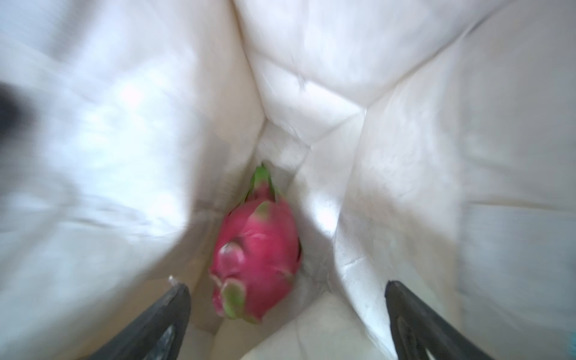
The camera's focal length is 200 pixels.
How far is the pink dragon fruit from me, looking through this camera?
Answer:
Roughly 0.172m from the viewpoint.
left/right distance from the fingertips to the pink dragon fruit
Answer:
Approximately 0.026m left.
